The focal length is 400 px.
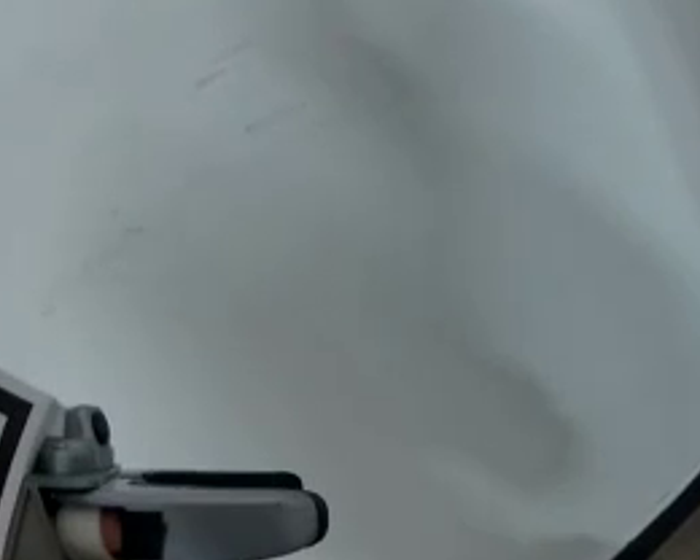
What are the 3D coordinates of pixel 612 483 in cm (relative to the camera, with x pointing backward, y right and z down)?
(-48.2, 39.3, 31.6)

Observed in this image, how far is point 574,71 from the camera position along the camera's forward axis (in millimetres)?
476

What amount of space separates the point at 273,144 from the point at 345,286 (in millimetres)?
173

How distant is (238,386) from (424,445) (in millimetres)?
231

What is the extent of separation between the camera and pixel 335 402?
1.568ft

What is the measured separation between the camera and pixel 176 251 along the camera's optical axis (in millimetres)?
473

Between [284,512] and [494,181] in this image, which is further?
[494,181]

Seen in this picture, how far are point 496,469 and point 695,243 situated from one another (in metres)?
0.477

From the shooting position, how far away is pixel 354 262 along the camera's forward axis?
1.567 ft

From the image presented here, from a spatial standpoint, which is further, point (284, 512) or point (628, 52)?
point (628, 52)

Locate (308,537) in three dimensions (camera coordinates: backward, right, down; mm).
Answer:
(-150, -24, 99)

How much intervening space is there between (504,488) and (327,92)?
54.6 centimetres

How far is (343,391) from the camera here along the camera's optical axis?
1.570 ft

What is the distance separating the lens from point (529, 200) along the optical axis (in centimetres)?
47.9

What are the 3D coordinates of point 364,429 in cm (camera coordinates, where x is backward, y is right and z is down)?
(-47.9, 1.0, 17.6)

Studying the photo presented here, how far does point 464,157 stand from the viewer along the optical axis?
478 mm

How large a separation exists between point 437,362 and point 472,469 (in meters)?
0.160

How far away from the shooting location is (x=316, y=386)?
47.7 cm

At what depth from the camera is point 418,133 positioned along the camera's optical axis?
0.477 meters

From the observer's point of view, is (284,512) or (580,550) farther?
(580,550)

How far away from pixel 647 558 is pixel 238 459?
711mm
